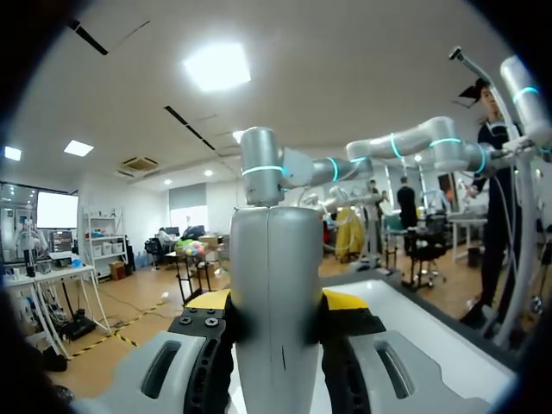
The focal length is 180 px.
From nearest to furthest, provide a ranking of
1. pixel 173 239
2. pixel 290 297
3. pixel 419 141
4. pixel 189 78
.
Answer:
pixel 290 297
pixel 419 141
pixel 189 78
pixel 173 239

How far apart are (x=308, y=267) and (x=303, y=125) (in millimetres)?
3298

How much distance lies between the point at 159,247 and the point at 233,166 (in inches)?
117.14

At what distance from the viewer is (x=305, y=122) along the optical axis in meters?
2.871

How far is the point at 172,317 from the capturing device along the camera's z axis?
1616mm

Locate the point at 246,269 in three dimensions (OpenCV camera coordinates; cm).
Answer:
(-1.5, 2.5, 7.8)

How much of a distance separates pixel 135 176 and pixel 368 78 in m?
5.481

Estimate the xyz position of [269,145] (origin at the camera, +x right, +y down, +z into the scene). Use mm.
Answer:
(-26, -160, 408)

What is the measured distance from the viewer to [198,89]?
164.3cm

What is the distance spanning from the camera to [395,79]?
5.047 feet

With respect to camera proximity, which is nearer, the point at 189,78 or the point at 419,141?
the point at 419,141

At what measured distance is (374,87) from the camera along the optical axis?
70.72 inches

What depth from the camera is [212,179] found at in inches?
195.05

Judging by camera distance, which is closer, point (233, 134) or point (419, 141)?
point (419, 141)

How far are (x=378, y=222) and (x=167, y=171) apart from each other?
15.157 feet

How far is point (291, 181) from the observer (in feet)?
1.566

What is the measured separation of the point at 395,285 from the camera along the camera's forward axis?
19.71 inches

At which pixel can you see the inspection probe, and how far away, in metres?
[274, 259], 0.076 metres
